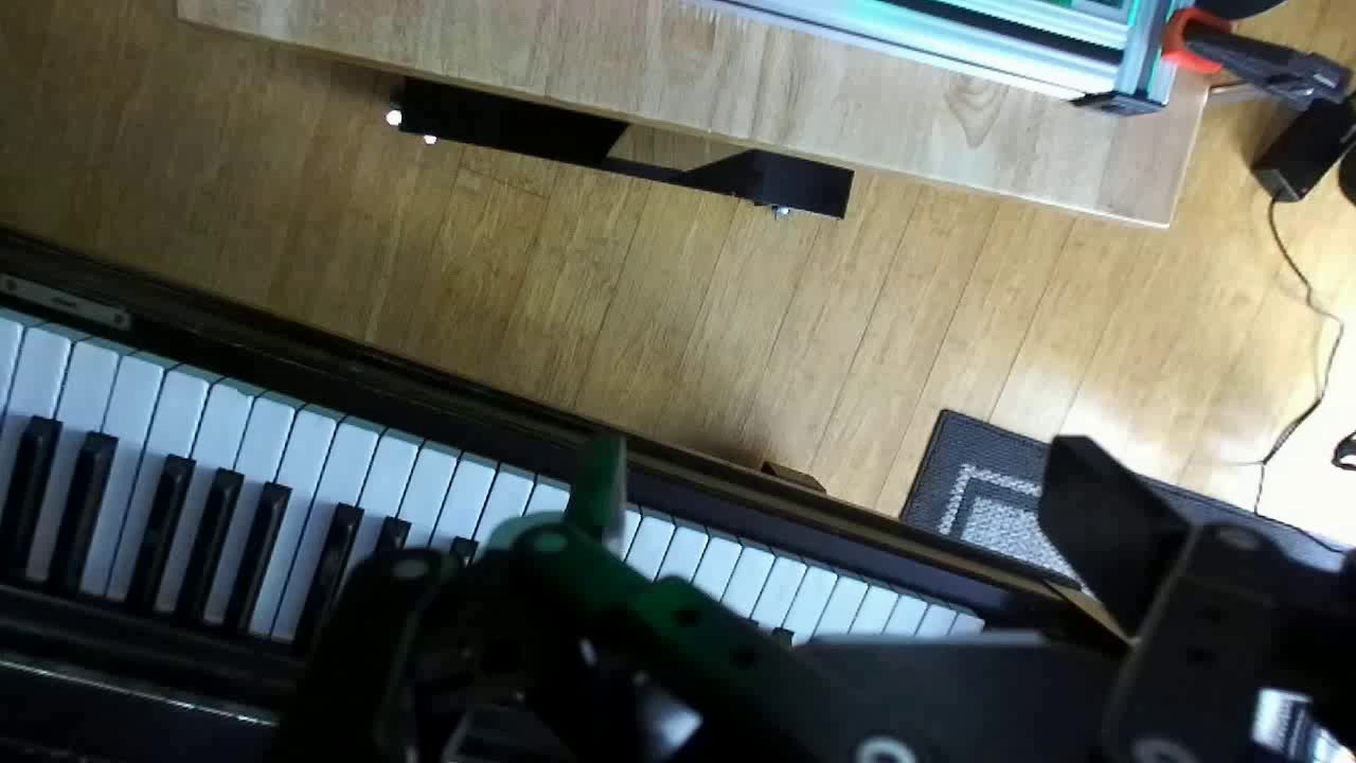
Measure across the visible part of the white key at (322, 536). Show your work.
Real span ≈ 14.7 cm
Opposite edges: (287, 640), (362, 421)
Apparent span = √((362 − 287)² + (640 − 421)²) = 231 px
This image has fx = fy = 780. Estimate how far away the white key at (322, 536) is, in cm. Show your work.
Depth = focal length × real span ÷ apparent span = 780 × 14.7 ÷ 231 = 49.6 cm
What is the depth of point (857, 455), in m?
1.27
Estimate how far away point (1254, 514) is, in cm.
140.3
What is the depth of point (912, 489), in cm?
129.6
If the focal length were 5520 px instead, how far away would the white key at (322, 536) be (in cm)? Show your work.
Depth = focal length × real span ÷ apparent span = 5520 × 14.7 ÷ 231 = 351.3 cm
